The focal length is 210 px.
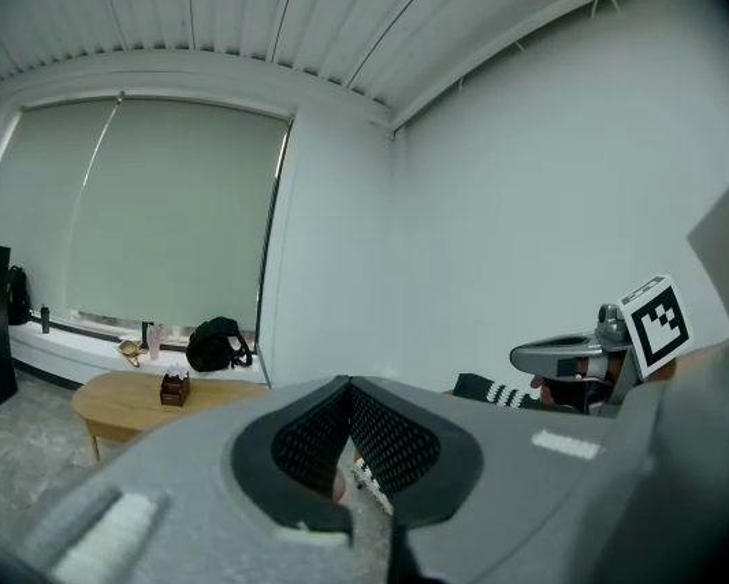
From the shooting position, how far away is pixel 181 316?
1.20 m

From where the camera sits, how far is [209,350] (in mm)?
1123

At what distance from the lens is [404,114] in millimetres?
1512

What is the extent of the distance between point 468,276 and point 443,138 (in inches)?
43.81

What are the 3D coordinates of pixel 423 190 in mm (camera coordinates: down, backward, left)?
(-805, -1526, -482)

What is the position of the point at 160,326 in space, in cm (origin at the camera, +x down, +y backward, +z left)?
(28.7, -113.9, 152.4)

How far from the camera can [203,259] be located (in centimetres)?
126.1

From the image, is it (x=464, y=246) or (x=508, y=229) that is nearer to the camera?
(x=508, y=229)

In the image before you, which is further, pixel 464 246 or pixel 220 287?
pixel 220 287

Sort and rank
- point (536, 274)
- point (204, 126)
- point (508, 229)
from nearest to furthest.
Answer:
point (536, 274) → point (508, 229) → point (204, 126)

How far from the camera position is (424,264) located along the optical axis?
4.893 ft

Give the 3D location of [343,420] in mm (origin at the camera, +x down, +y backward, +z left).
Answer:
(69, -101, 10)

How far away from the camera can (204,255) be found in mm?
1263

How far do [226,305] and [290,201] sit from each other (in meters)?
0.94

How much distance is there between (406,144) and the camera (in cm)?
168.4

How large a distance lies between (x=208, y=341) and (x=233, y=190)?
114.1 cm

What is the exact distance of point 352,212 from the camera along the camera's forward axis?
63.67 inches

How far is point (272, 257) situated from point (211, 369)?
2.918 feet

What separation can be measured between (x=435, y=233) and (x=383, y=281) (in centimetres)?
61.1

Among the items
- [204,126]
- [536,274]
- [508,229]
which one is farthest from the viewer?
[204,126]

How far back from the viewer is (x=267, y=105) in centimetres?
125.7

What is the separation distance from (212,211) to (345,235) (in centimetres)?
106.5

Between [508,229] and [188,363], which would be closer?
[508,229]
